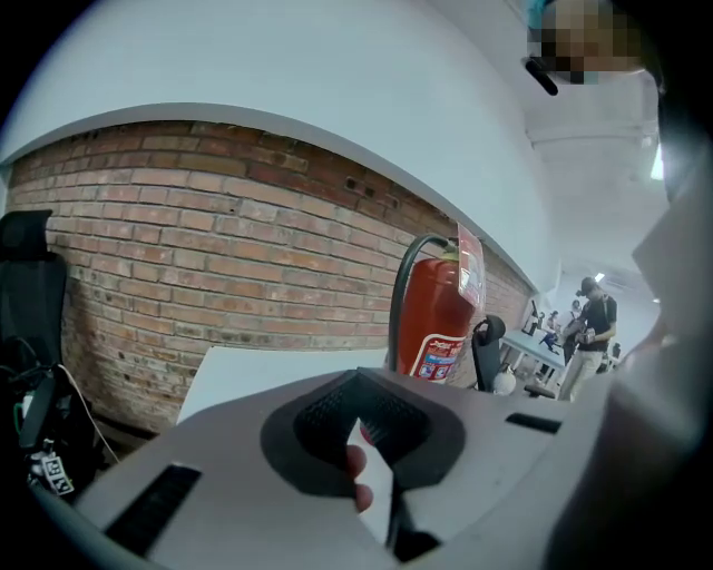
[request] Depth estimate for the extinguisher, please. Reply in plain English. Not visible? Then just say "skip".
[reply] The camera is 237 millimeters from the extinguisher.
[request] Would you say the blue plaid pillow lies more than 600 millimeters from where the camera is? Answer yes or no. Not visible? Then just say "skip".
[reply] skip
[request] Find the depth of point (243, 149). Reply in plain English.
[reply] It's roughly 362 millimeters from the lens.
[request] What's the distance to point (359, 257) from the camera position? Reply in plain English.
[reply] Maybe 608 millimeters.
